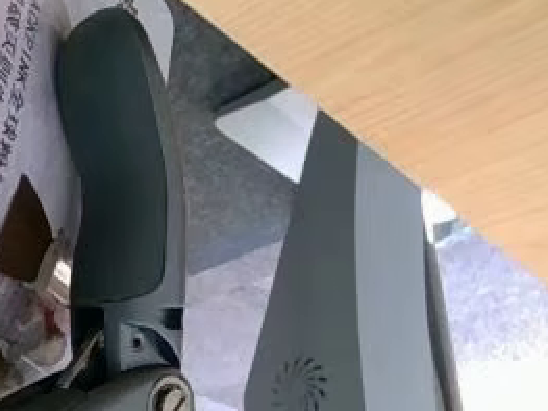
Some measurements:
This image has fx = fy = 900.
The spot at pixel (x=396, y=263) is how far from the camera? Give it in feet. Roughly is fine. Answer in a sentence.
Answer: The spot at pixel (x=396, y=263) appears at a camera distance of 5 ft.
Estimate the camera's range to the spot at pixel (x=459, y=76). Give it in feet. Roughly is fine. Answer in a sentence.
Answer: From the lens, the spot at pixel (x=459, y=76) is about 1 ft away.
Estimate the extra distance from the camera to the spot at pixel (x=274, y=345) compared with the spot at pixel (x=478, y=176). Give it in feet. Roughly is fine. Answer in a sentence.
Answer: The additional distance from the camera to the spot at pixel (x=274, y=345), beyond the spot at pixel (x=478, y=176), is 3 ft.
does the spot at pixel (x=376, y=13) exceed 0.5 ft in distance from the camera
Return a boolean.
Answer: true
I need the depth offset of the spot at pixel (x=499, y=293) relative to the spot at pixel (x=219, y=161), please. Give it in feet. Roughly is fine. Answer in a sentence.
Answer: The front-to-back separation from the spot at pixel (x=219, y=161) back to the spot at pixel (x=499, y=293) is 2 ft.
